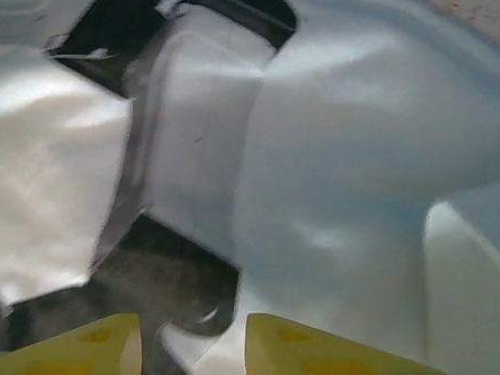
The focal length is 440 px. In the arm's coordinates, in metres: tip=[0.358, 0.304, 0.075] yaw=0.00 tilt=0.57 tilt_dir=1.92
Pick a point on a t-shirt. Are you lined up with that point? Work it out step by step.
T-shirt: at (341, 157)
Going straight down, the gripper lands at: (218, 298)
Gap right in the image: about 0.037 m
Gap up in the image: about 0.041 m
Image right, in the arm's axes = (cos(yaw), sin(yaw)) = (cos(0.00), sin(0.00)) = (1.000, 0.000)
Image up, in the arm's axes = (-sin(yaw), cos(yaw)) = (0.000, 1.000)
Move = gap right * image right + gap up * image up = 0.037 * (1.000, 0.000) + 0.041 * (0.000, 1.000) = (0.037, 0.041) m
Goal = tip + move = (0.358, 0.304) + (0.037, 0.041) = (0.395, 0.345) m
Length of the move = sqrt(0.037^2 + 0.041^2) = 0.055 m
Lined up (within 0.02 m)? 0.055 >= 0.02, so no
